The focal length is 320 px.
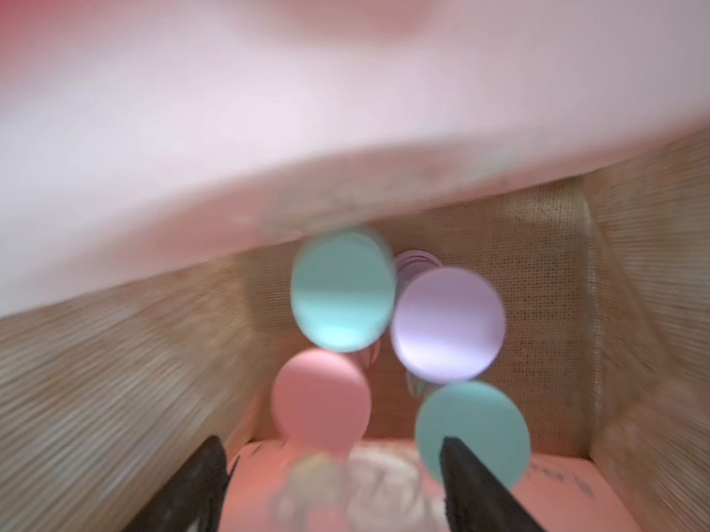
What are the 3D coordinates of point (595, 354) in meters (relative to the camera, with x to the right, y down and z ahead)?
(0.156, 0.054, 0.215)

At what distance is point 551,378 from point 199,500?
0.22m

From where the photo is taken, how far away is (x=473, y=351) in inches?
5.06

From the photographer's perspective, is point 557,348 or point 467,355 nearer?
point 467,355

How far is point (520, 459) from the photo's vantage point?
0.13m

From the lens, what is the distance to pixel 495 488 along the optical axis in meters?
0.07

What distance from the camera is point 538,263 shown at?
8.61 inches

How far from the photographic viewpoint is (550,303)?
21.9 centimetres

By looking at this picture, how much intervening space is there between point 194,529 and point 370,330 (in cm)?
8.1

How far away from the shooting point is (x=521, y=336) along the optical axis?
0.22 m

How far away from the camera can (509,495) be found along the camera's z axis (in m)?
0.07

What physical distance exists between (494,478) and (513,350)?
166 millimetres

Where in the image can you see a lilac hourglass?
(446, 325)

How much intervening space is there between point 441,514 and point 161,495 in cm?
12.9

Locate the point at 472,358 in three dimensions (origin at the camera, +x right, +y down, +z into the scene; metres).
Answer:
(0.046, 0.035, 0.129)

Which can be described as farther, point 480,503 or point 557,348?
point 557,348

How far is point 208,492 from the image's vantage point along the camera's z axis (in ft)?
0.26
